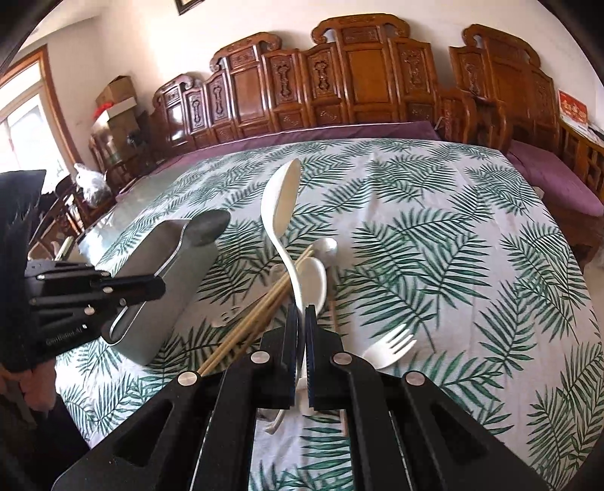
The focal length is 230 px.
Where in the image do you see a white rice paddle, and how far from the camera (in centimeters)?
(281, 200), 13.7 centimeters

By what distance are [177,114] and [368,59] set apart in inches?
54.73

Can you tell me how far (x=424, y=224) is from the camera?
0.27m

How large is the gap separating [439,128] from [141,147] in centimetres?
200.3

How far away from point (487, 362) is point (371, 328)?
0.389ft

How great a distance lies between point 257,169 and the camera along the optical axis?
0.52 meters

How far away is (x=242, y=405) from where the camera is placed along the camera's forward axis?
55mm

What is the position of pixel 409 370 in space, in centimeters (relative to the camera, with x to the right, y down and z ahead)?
(8.9, 9.5, 16.0)

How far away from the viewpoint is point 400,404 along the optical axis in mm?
62

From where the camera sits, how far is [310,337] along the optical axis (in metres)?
0.10

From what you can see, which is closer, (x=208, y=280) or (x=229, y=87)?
(x=208, y=280)

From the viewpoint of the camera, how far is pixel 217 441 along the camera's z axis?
4.1 cm

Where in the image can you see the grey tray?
[158, 272]

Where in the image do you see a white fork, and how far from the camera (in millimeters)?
[389,348], 178 millimeters

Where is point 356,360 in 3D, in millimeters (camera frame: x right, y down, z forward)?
(21, 39, 78)

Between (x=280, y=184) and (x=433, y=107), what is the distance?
3.857 feet

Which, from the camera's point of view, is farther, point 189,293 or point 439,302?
point 189,293

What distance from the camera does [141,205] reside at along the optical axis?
604 mm

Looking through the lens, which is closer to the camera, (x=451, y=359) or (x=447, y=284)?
(x=451, y=359)

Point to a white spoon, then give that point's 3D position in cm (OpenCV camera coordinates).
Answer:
[313,280], at (1.3, 2.5, 23.5)

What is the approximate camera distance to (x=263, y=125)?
1220 millimetres

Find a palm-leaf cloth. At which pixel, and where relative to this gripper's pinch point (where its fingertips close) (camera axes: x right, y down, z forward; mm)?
(434,246), offset (158, -47, 114)
